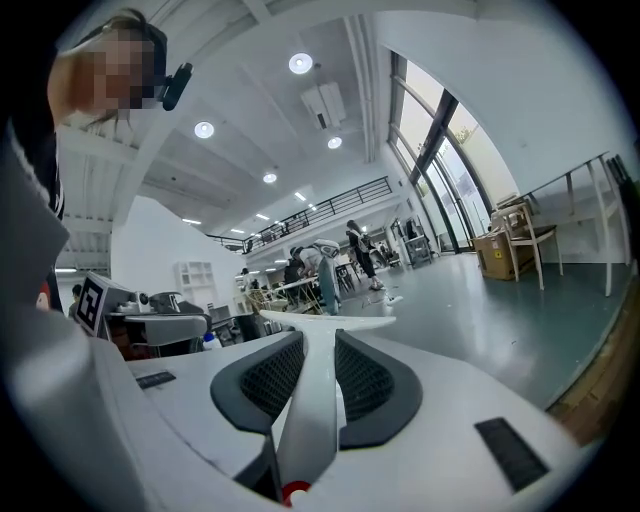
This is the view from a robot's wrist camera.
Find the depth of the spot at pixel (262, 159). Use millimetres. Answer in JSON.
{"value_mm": 4980}
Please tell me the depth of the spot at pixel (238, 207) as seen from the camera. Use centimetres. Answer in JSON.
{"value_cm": 699.4}
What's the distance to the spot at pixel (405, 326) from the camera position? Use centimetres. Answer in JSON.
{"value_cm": 117.5}
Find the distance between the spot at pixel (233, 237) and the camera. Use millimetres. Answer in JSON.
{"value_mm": 7952}
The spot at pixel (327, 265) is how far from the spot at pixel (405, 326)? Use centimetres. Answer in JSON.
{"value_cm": 144.0}
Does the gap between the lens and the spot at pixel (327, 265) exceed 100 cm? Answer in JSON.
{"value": true}
